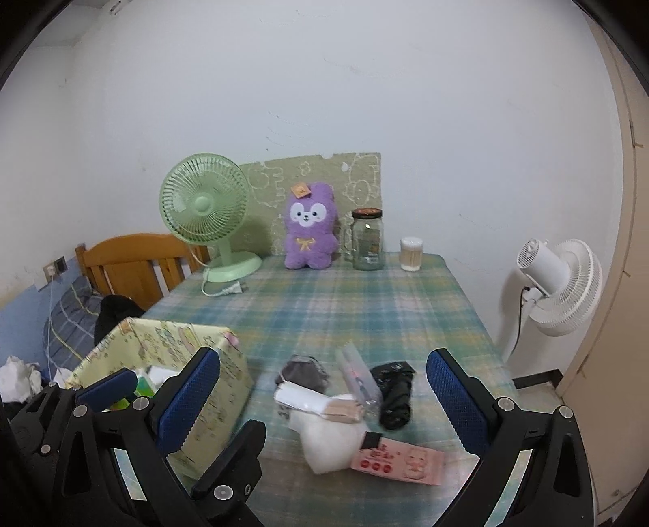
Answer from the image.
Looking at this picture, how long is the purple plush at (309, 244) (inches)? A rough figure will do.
Approx. 9 in.
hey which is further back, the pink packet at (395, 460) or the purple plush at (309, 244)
The purple plush.
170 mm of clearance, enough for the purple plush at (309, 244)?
Yes.
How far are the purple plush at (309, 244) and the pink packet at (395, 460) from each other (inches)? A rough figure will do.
Approx. 20 in.
